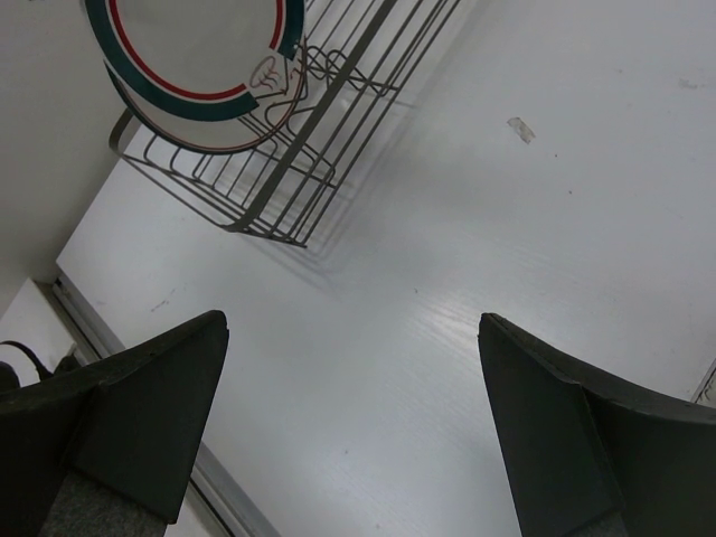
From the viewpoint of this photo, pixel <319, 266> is 413 mm away.
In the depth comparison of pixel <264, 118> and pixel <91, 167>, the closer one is pixel <264, 118>.
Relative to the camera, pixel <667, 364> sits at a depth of 265 mm.
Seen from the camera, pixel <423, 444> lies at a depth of 317 mm.
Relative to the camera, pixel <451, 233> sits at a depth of 361 mm.
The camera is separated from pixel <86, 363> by 519 mm.
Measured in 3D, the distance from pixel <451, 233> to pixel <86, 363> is 457 mm.
